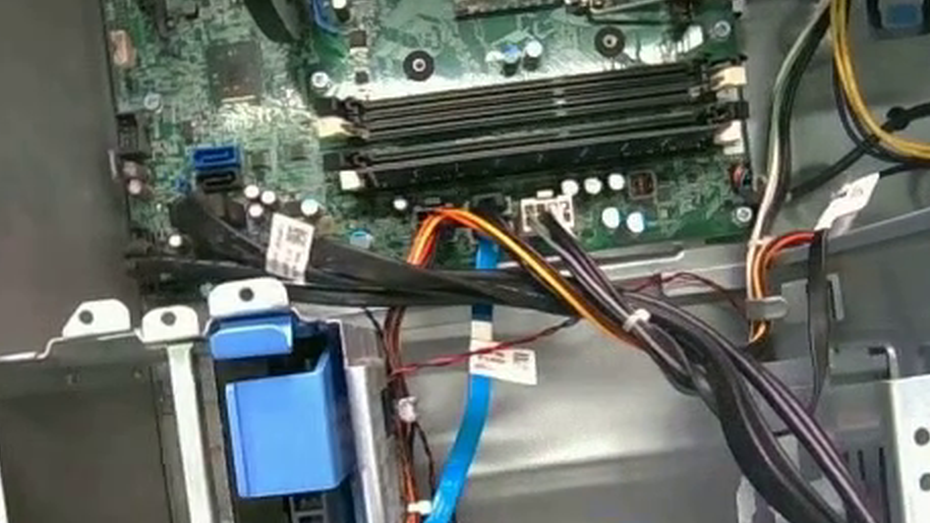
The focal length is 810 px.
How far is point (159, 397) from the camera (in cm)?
33.1
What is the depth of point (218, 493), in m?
0.188
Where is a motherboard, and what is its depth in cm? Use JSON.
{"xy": [349, 55], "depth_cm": 31.4}
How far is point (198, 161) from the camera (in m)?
0.311
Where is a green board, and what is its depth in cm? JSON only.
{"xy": [208, 82], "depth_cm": 31.4}
